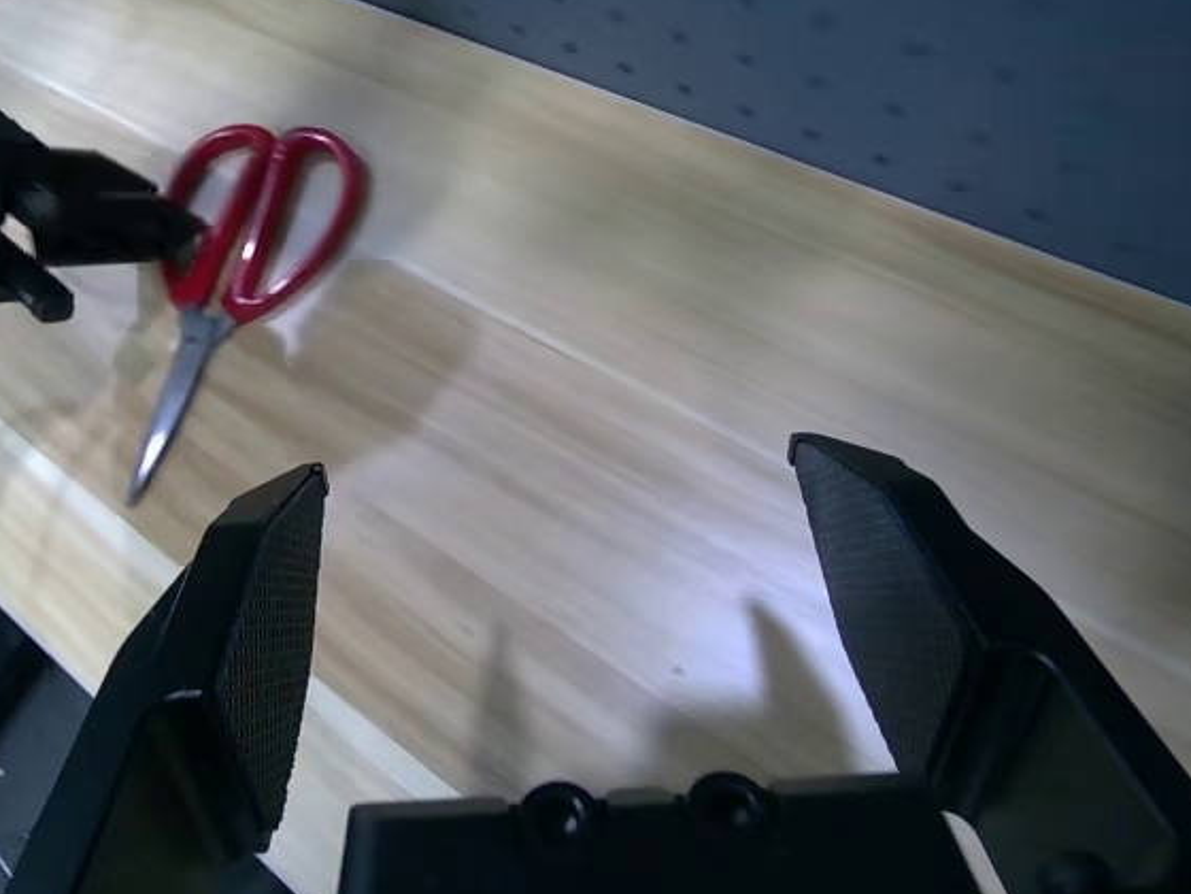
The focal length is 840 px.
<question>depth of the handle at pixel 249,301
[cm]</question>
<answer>Approx. 32.2 centimetres.</answer>
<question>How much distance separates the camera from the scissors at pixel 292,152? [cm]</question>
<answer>Approx. 33.8 centimetres.</answer>
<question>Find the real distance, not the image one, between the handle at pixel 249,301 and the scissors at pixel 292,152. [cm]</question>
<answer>Approx. 6.6 centimetres.</answer>
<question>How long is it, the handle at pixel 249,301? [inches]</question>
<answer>Approx. 2.9 inches.</answer>
